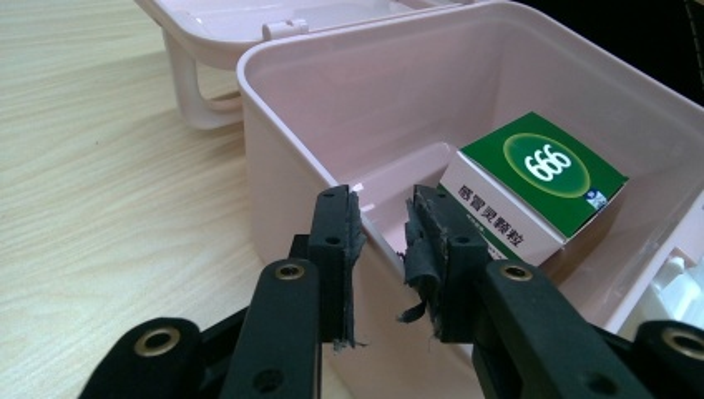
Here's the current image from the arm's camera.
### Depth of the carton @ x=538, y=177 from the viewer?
~20.9 centimeters.

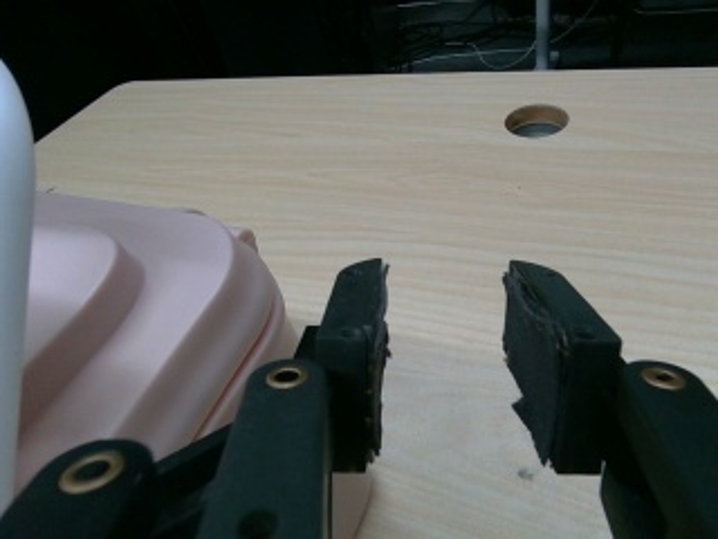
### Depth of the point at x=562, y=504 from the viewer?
~19.1 centimeters.

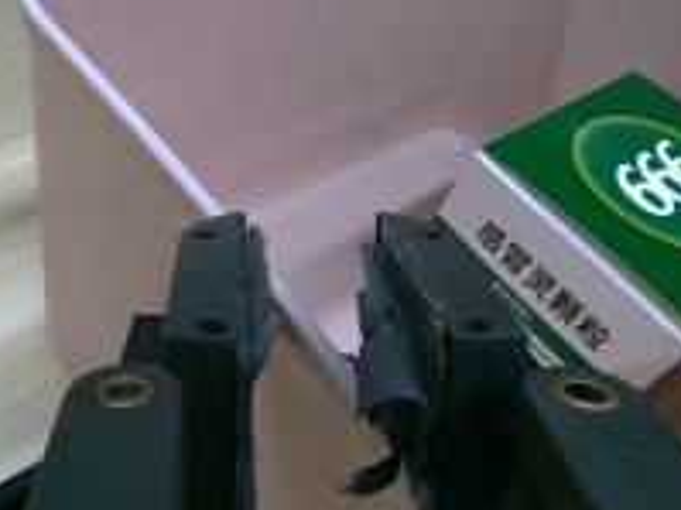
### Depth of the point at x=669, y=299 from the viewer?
~20.0 centimeters.

